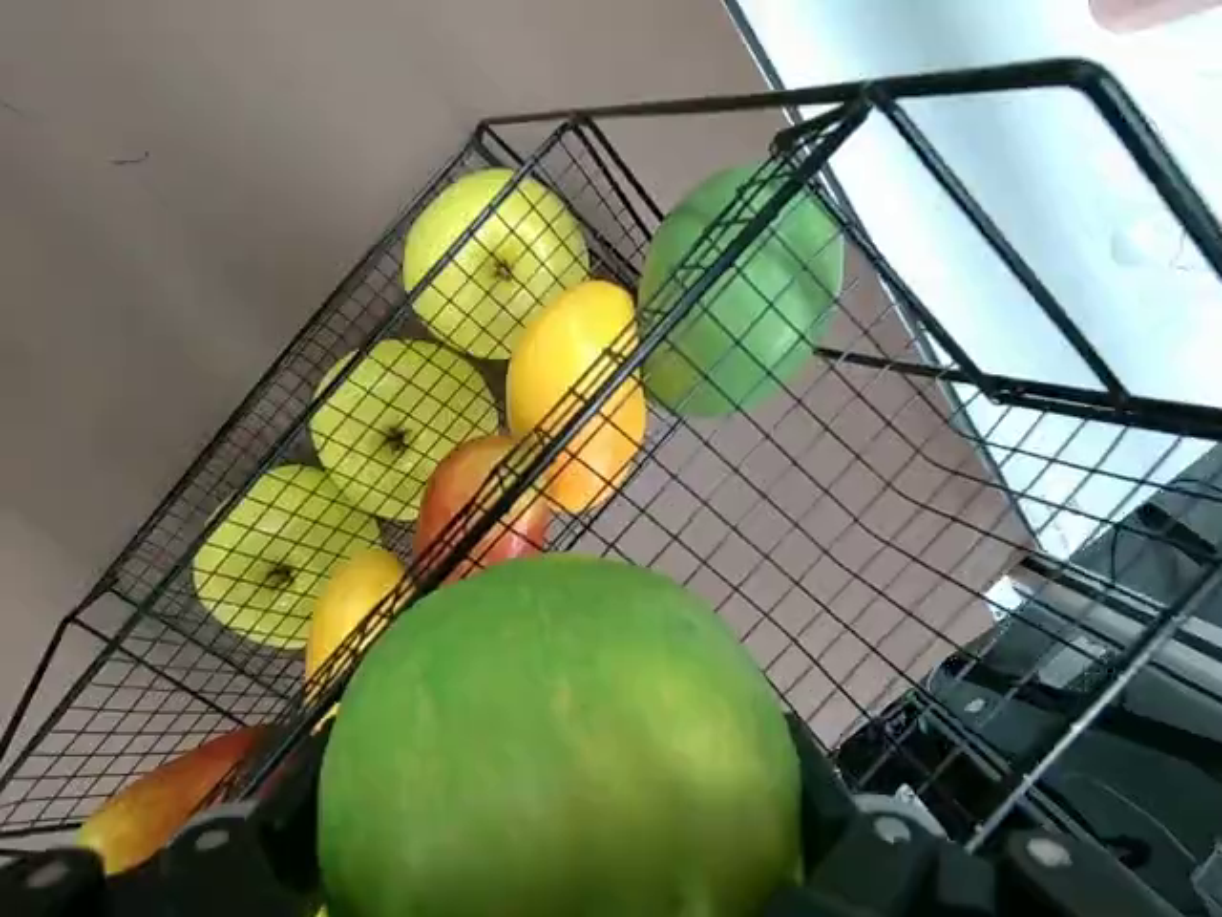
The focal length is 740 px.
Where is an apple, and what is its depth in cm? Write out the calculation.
Position in the image: (405, 411)
Opposite edges: (339, 489), (462, 357)
Size in the image = √((462 - 339)² + (489 - 357)²) = 180 px
Actual size ≈ 10.5 cm
Depth = focal length × actual size / size in the image = 740 × 10.5 / 180 = 43.2 cm
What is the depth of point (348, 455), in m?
0.425
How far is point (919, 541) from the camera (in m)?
0.624
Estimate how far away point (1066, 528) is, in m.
0.632
